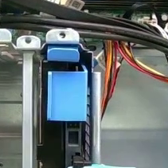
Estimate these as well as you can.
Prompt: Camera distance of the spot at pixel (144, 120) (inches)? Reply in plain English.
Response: From the viewpoint of this photo, the spot at pixel (144, 120) is 13.0 inches away.

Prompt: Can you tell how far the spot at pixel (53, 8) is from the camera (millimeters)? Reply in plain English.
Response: The z-distance from the camera to the spot at pixel (53, 8) is 233 millimeters.

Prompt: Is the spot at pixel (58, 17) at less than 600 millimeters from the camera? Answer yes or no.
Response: yes

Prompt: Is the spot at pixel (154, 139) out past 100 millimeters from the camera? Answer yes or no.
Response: yes

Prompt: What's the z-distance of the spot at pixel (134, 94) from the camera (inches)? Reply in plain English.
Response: The z-distance from the camera to the spot at pixel (134, 94) is 13.0 inches.

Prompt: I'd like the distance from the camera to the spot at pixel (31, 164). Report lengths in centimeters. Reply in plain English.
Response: In this image, the depth of the spot at pixel (31, 164) is roughly 16.6 centimeters.

